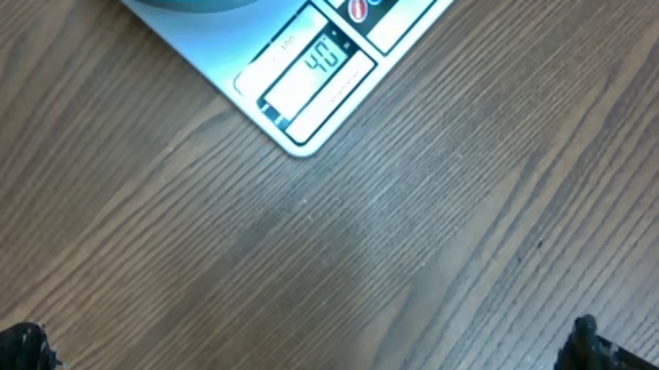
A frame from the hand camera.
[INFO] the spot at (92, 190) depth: 32.0 cm
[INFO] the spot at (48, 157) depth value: 32.1 cm
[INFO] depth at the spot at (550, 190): 32.8 cm
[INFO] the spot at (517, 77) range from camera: 33.1 cm
